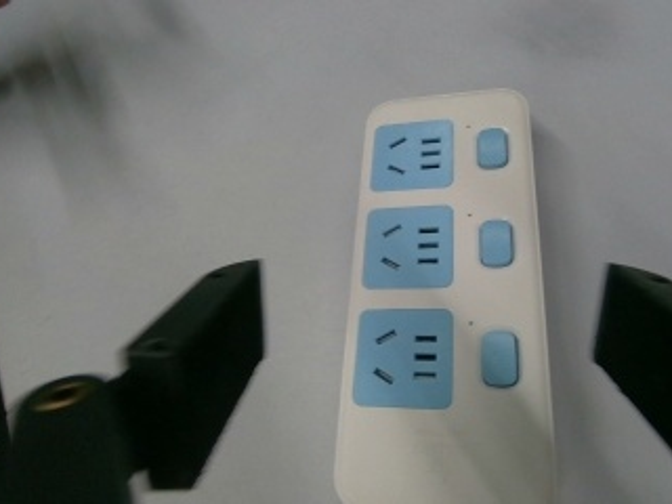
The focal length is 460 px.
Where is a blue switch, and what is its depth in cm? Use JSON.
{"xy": [500, 353], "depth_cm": 15.1}
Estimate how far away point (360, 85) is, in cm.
25.6
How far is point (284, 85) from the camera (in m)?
0.271
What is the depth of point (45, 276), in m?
0.256
